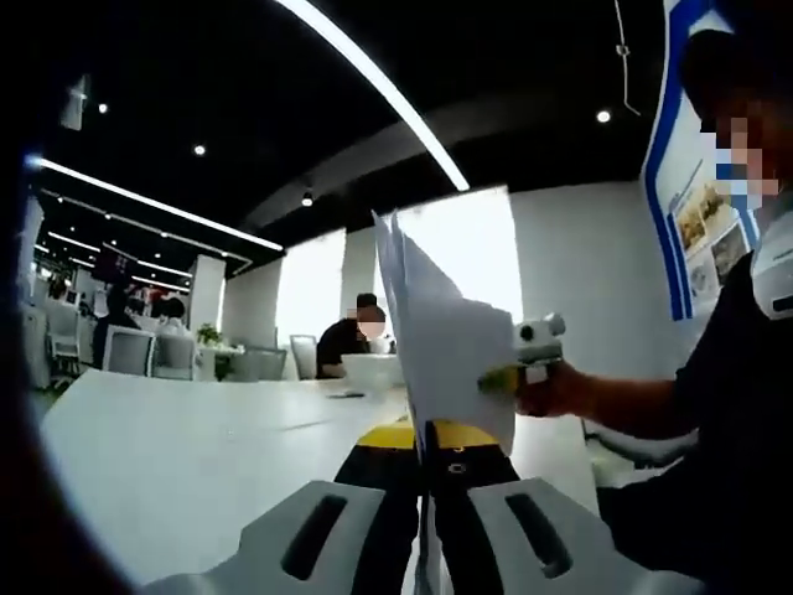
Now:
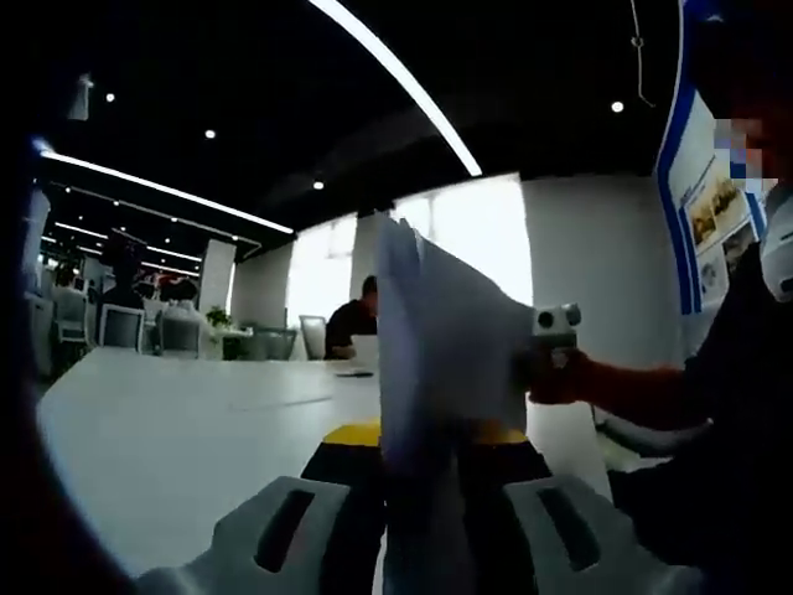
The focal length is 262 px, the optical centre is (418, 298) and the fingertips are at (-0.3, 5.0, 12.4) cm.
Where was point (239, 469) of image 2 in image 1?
[242, 493]
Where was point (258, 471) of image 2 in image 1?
[260, 493]
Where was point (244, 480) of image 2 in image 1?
[248, 504]
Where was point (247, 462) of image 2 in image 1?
[250, 486]
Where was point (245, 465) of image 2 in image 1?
[248, 490]
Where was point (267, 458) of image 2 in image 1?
[268, 481]
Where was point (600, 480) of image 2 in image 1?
[586, 493]
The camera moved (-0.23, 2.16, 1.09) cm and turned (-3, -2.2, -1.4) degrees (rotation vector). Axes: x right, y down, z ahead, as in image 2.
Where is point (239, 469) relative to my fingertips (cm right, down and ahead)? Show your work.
In image 1: (242, 493)
Lens distortion: too large to triangulate
Depth by eye ≈ 19.2 cm
Right of the camera ≈ -20.0 cm
Down from the camera ≈ 19.1 cm
From the fingertips = (right, down, depth) − fingertips = (-20.0, 19.1, 19.2) − (-0.3, 5.0, 12.4) = (-19.7, 14.1, 6.8) cm
Would the fingertips close on that exact spot? no
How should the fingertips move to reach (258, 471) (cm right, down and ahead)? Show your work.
In image 1: (260, 493)
Lens distortion: too large to triangulate
Depth by eye ≈ 20.1 cm
Right of the camera ≈ -17.9 cm
Down from the camera ≈ 19.3 cm
From the fingertips = (right, down, depth) − fingertips = (-17.9, 19.3, 20.1) − (-0.3, 5.0, 12.4) = (-17.6, 14.3, 7.7) cm
Would the fingertips close on that exact spot? no
